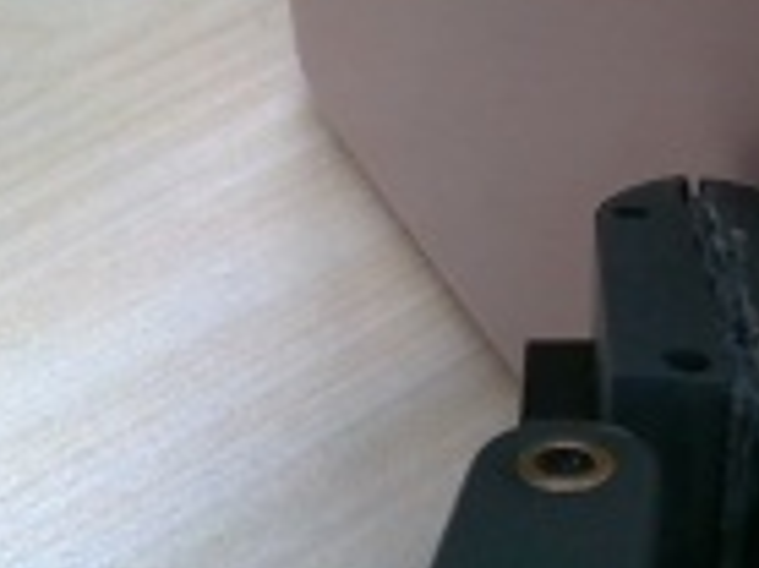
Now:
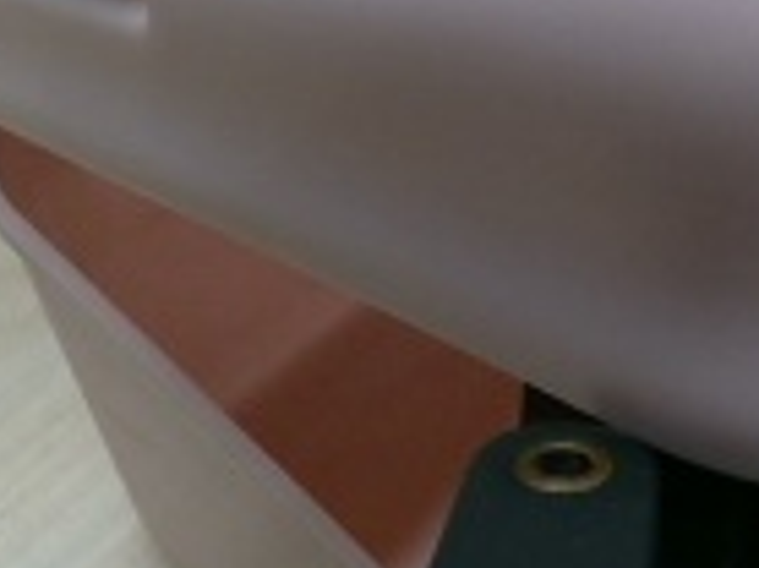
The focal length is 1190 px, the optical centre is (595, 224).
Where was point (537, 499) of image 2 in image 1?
on the gripper
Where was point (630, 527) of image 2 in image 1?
on the gripper
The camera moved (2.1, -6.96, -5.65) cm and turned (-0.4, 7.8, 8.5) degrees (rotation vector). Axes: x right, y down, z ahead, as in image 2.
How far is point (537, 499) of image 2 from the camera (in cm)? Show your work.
Match in image 1: it moves with the camera, so can't triangulate
Depth by eye ≈ 7.1 cm
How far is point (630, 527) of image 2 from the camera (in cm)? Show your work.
Match in image 1: it moves with the camera, so can't triangulate
Depth by eye ≈ 6.8 cm
